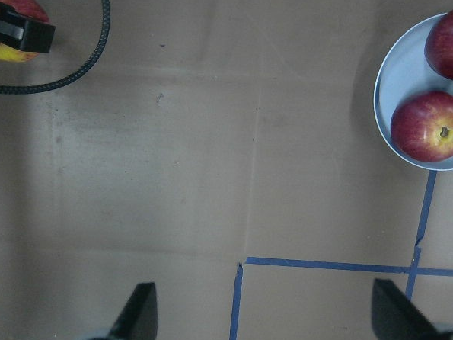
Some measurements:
Best lateral move for the gripper to line up with the apple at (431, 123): right.
From the camera's view, the plate at (406, 74) is located, with respect to the hand, on the right.
